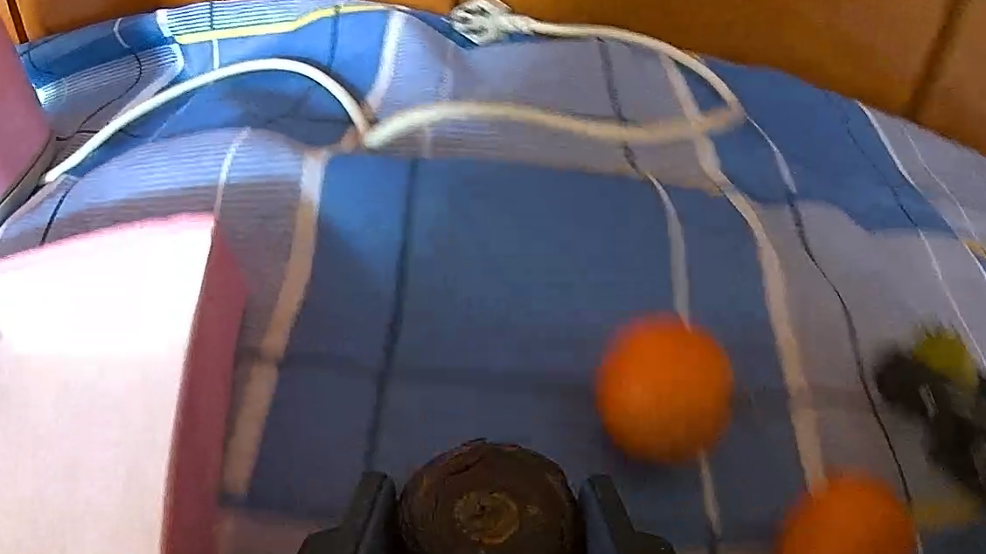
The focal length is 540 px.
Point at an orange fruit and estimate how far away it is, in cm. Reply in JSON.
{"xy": [662, 377], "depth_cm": 12.6}
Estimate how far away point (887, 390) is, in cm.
15.5
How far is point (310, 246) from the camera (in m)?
0.181
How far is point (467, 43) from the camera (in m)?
0.303
